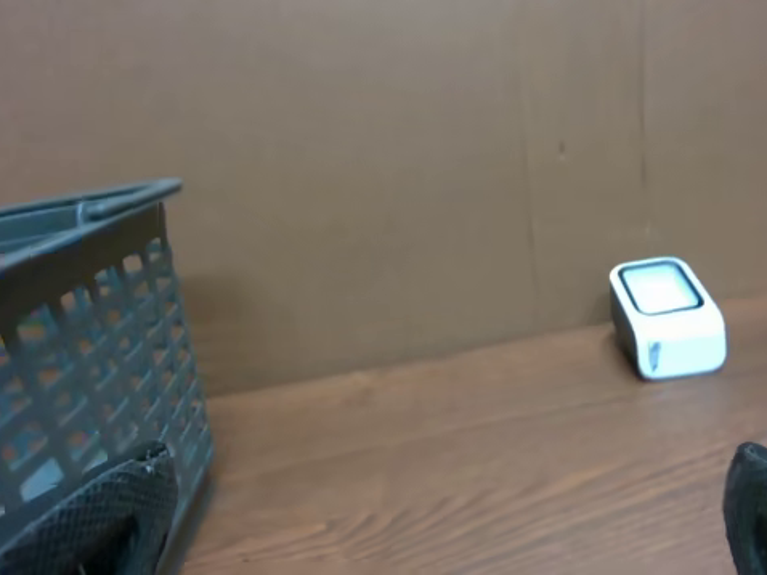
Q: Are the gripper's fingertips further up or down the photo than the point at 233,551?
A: up
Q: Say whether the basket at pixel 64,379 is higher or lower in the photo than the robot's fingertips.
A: higher
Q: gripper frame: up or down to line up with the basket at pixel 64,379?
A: down
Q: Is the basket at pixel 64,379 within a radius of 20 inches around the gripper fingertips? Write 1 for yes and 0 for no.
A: 1
